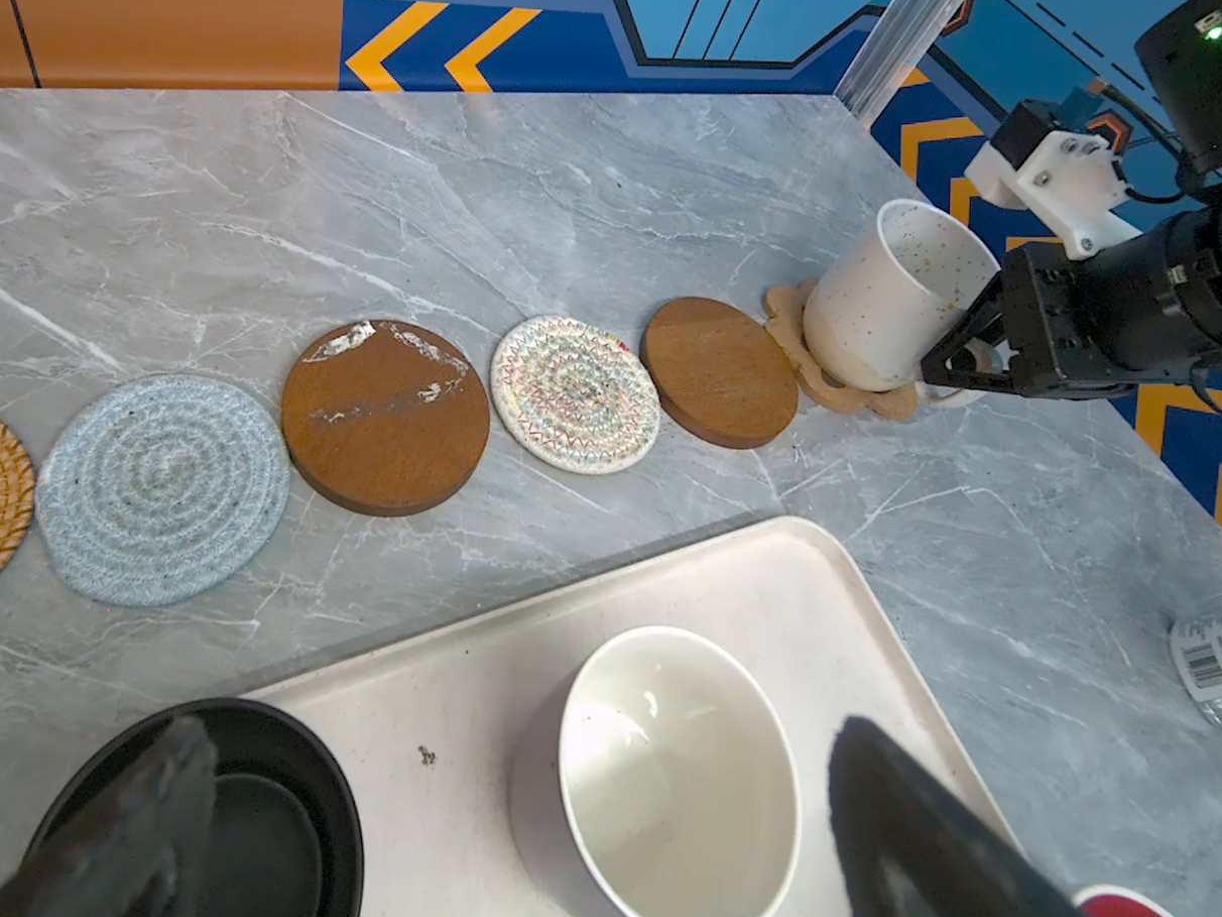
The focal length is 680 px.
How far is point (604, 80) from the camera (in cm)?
64.7
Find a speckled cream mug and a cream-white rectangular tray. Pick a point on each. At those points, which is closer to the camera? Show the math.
Speckled cream mug: at (922, 291), depth ~ 39.9 cm
Cream-white rectangular tray: at (417, 710), depth ~ 29.1 cm
Depths: 29.1 < 39.9
Closer: cream-white rectangular tray
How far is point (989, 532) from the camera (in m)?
0.446
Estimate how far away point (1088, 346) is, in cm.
31.9
